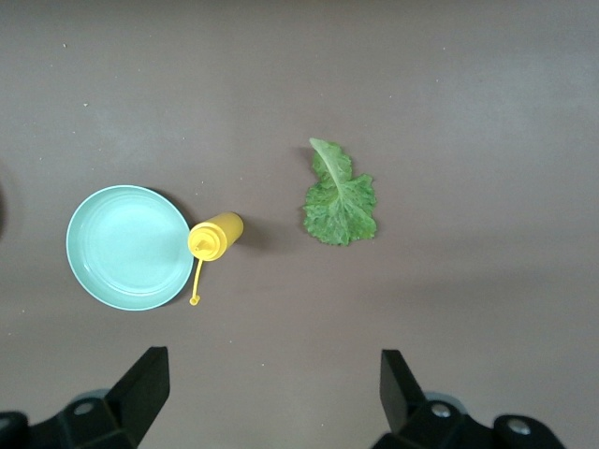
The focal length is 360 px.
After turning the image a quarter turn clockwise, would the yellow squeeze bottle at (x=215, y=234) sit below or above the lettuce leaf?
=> Above.
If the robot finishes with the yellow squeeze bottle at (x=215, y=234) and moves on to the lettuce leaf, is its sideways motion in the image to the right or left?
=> Right.
